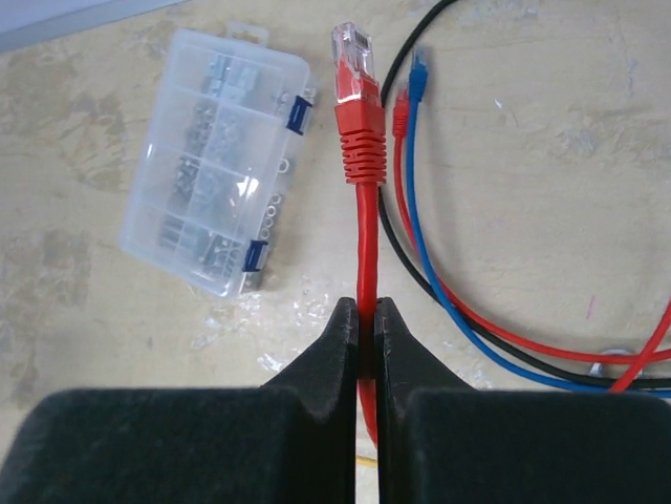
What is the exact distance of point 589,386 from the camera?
289mm

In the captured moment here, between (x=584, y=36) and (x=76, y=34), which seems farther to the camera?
(x=76, y=34)

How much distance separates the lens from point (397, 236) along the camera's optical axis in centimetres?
35.9

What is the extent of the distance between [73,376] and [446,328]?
0.409 meters

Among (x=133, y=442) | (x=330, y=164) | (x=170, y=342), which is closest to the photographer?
(x=133, y=442)

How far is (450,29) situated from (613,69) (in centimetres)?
12.2

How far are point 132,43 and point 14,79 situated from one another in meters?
0.180

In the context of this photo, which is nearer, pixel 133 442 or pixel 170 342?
pixel 133 442

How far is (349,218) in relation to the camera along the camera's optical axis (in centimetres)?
37.8

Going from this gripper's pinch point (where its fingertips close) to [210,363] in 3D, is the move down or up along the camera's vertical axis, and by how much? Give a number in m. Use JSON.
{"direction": "down", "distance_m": 0.076}

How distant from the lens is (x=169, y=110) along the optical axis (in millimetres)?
403

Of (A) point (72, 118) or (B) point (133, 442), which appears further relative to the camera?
(A) point (72, 118)

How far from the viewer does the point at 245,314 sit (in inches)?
16.51

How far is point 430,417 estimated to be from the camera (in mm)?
35

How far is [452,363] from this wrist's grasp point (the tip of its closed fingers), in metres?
0.218

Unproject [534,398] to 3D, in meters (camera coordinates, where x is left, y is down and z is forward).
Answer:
(-0.015, 0.011, 0.032)

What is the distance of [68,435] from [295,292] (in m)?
0.368

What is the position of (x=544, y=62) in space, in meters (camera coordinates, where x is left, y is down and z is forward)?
(-0.151, -0.137, 0.317)

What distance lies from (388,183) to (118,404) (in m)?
0.341

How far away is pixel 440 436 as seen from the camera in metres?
0.033

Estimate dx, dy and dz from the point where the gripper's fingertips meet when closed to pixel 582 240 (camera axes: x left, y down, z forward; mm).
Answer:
(-163, -36, 158)

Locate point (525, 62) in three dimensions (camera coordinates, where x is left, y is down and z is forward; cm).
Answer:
(-13.9, -13.8, 32.3)

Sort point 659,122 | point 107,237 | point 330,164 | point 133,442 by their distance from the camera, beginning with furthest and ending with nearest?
point 107,237 > point 330,164 > point 659,122 > point 133,442

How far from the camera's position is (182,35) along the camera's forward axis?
1.303 feet

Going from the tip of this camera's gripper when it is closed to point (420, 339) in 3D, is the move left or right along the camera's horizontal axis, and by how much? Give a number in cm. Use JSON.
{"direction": "right", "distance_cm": 5.7}

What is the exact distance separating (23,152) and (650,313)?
0.641 metres

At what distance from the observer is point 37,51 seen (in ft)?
1.769
